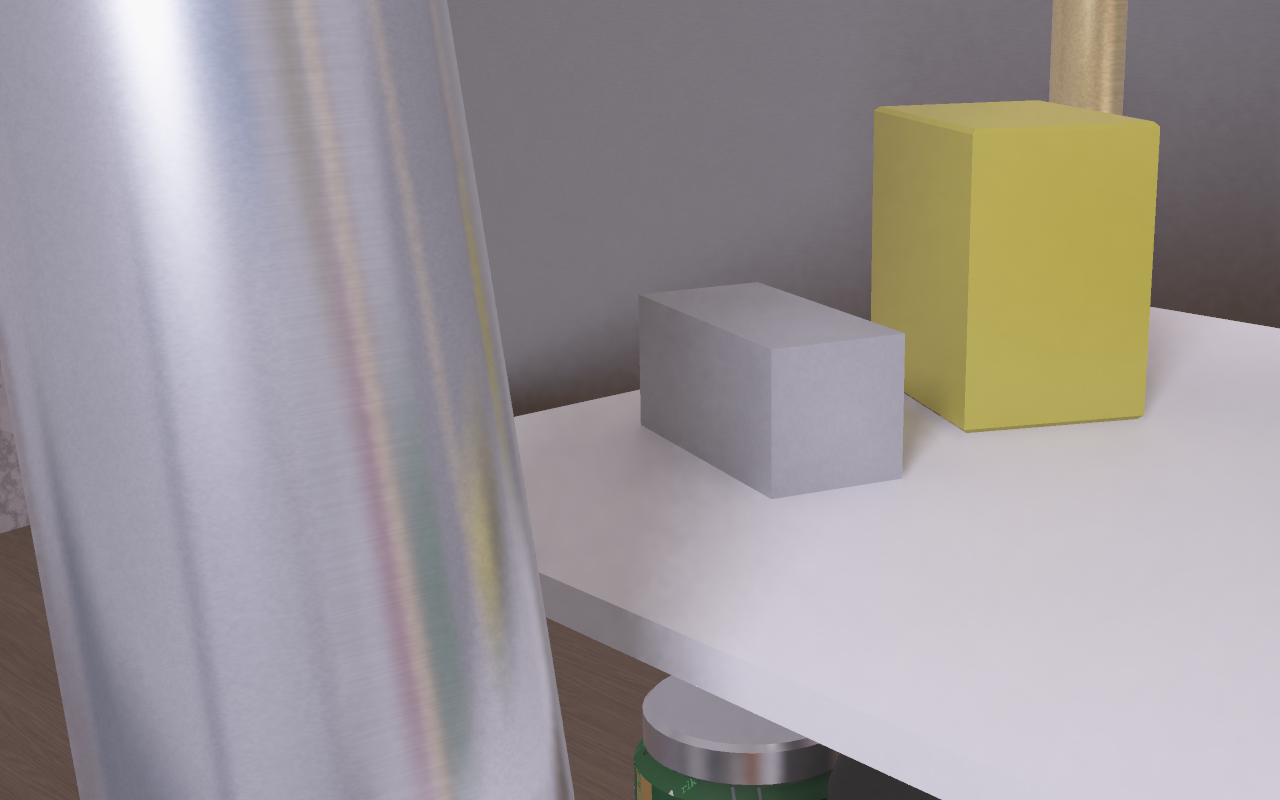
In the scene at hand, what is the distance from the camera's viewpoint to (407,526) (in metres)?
0.162

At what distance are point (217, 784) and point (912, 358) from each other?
23.2cm

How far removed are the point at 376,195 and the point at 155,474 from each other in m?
0.032

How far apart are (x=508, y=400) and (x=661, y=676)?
9.444ft

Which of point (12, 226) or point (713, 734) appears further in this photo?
point (713, 734)

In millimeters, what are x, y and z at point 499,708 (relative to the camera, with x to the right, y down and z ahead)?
(-13, 29, 169)

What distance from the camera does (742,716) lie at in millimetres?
585

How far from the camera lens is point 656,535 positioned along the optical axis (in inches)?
11.36

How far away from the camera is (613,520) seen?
11.67 inches

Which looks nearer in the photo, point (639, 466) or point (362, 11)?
point (362, 11)

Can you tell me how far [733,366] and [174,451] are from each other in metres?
0.168

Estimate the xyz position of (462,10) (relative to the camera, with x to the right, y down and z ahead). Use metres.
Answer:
(-0.434, -0.951, 4.340)

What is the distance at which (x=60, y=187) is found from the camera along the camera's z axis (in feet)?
0.514

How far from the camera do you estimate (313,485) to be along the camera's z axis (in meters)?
0.158

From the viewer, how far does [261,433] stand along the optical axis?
157 mm

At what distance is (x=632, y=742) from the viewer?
9.102ft
